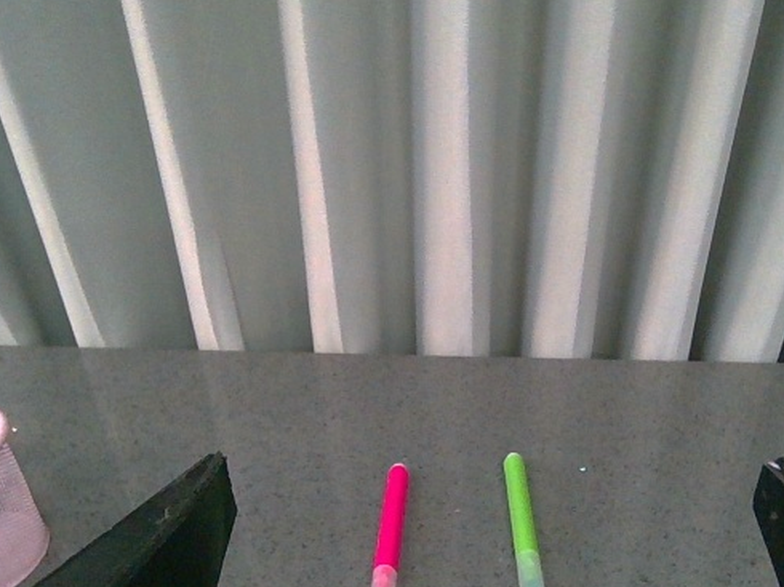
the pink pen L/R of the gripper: left
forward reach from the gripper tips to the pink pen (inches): 9.7
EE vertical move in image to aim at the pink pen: down
